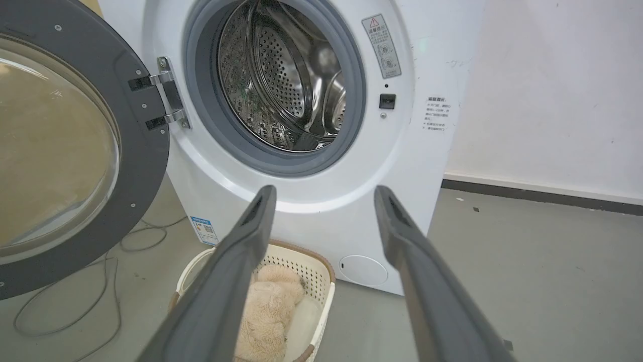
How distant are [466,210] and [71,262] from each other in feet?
3.470

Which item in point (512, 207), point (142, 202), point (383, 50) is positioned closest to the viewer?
point (383, 50)

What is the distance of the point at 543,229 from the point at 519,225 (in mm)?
73

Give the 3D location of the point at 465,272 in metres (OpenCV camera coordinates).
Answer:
(0.398, 0.254, 0.661)

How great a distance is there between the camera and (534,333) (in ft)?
1.711

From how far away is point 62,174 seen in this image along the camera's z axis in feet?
1.218

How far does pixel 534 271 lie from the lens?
2.131 feet

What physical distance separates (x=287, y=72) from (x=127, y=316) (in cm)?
80.7

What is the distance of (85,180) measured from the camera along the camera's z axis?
0.397 meters

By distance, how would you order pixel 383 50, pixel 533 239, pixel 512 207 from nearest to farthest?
pixel 383 50 < pixel 533 239 < pixel 512 207

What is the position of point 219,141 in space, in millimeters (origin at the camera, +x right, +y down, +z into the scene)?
(-214, -81, 523)

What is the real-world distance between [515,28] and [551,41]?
0.327 feet

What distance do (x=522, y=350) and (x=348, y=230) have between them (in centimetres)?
44.9

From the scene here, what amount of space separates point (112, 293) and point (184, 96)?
0.598 meters

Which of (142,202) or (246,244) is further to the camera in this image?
(142,202)

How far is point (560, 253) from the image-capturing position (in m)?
0.688

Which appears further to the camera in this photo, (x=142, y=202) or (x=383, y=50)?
(x=142, y=202)

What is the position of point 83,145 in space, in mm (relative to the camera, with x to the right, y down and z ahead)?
(-382, -56, 382)

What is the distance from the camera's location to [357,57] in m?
0.349

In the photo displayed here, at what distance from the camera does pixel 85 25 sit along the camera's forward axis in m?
0.337

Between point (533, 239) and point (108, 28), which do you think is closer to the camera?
point (108, 28)

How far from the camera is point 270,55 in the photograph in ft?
2.507

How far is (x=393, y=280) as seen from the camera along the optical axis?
56.3 cm
